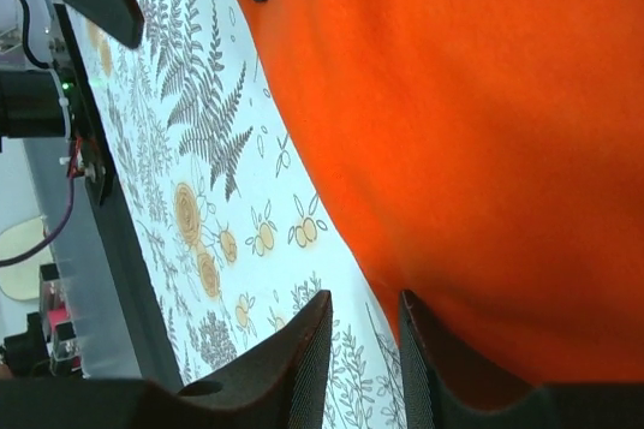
How far is the orange-red fabric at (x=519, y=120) from the end effector fingertips (centimetres)? Format: JSON Answer: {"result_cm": 7.5}
How far is the floral cloth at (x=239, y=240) from the end effector fingertips (centimetres)? Format: JSON Answer: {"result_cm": 11.4}
